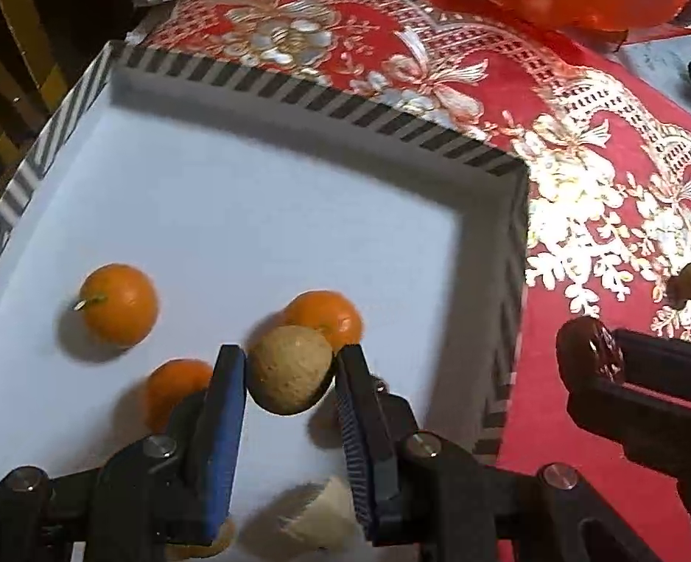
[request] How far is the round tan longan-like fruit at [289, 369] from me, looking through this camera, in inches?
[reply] Approximately 4.3 inches.
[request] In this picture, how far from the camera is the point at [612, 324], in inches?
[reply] Depth: 9.0 inches.
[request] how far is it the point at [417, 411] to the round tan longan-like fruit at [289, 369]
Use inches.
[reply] About 3.9 inches, straight-line.
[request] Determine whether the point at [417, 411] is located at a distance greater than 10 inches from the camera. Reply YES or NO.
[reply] NO
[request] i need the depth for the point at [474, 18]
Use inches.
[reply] Somewhere near 11.5 inches.
